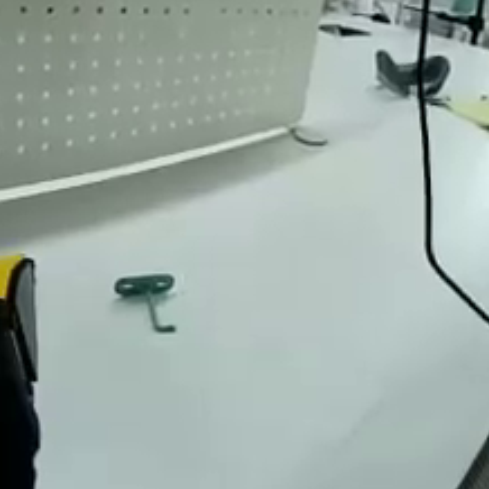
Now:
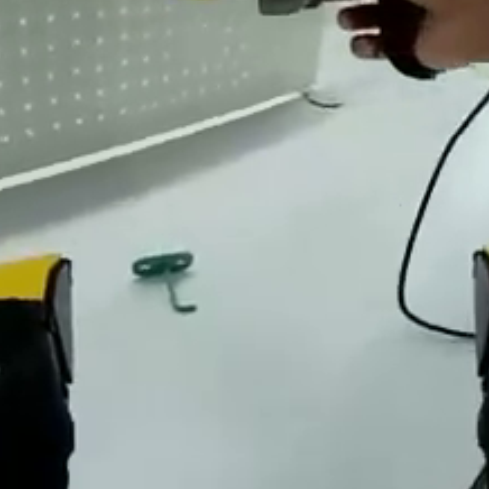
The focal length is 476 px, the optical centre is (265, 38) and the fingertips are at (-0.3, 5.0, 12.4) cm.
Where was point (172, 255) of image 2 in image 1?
[154, 276]
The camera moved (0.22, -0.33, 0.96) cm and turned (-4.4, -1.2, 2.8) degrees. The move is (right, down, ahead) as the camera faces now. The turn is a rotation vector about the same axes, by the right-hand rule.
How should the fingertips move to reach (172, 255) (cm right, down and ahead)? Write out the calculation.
Same point in image 1: (154, 276)
Lens distortion: too large to triangulate
Depth by eye ≈ 30.5 cm
Right of the camera ≈ -6.5 cm
Down from the camera ≈ 15.2 cm
From the fingertips = (right, down, depth) − fingertips = (-6.5, 15.2, 30.5) − (-0.3, 5.0, 12.4) = (-6.2, 10.2, 18.1) cm
Between the fingers? no
